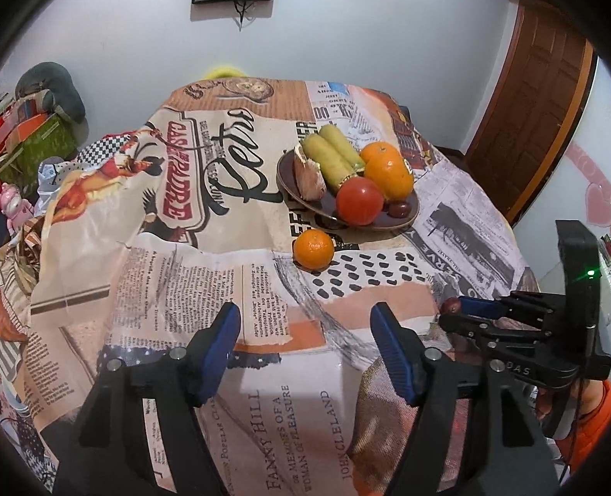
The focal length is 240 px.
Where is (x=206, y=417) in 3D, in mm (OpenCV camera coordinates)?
(-68, 116, 121)

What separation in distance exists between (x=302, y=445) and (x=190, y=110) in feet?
1.76

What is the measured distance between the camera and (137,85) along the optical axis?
2.651ft

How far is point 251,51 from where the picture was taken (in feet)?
2.98

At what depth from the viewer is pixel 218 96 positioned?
0.41 metres

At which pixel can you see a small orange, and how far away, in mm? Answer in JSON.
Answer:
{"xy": [314, 249], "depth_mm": 209}

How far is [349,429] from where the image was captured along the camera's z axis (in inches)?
4.62

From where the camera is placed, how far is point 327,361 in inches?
6.36

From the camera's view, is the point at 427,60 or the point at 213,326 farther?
the point at 427,60

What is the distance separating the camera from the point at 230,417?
0.395ft

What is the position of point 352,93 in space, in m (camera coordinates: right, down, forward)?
(0.123, -0.408, 0.524)

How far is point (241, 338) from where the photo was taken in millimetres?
166

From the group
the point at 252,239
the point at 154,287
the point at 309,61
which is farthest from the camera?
the point at 309,61

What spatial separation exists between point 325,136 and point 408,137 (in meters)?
0.26

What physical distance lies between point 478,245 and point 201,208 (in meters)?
0.38

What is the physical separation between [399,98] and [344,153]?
1.50 meters

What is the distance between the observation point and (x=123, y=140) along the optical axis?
544 mm

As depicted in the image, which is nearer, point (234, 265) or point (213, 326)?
point (213, 326)
